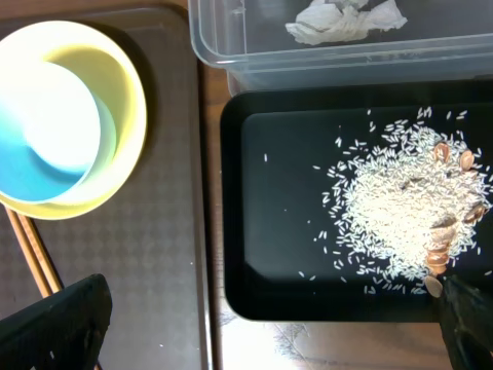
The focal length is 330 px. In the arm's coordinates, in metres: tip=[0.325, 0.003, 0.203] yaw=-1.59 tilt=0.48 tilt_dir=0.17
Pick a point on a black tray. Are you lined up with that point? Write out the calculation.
Black tray: at (283, 124)
Spot straight below the gripper: (294, 231)
Offset right in the picture: about -0.010 m
Offset up in the picture: about 0.098 m
Picture right, in the arm's axes = (cos(yaw), sin(yaw)) = (cos(-1.59), sin(-1.59)) = (-0.019, -1.000)
Picture up, in the arm's axes = (-sin(yaw), cos(yaw)) = (1.000, -0.019)
Move = offset right * picture right + offset up * picture up = -0.010 * (-0.019, -1.000) + 0.098 * (1.000, -0.019) = (0.098, 0.008) m
Goal = tip + move = (0.325, 0.003) + (0.098, 0.008) = (0.423, 0.011) m
Length of the move = sqrt(0.098^2 + 0.008^2) = 0.098 m
Lined up (within 0.02 m)? 0.098 >= 0.02, so no
